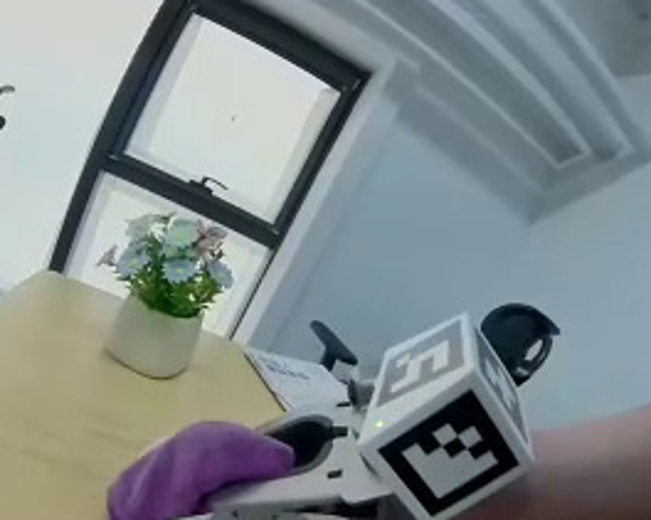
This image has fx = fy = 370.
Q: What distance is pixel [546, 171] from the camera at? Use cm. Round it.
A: Estimated at 190 centimetres.
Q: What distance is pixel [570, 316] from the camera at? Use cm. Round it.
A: Estimated at 148 centimetres.
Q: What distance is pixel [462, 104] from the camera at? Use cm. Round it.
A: Estimated at 169 centimetres.
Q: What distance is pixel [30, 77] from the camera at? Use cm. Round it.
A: Estimated at 134 centimetres.
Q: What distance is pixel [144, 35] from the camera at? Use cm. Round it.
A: Estimated at 143 centimetres.
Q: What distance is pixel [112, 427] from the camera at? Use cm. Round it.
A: Estimated at 27 centimetres.
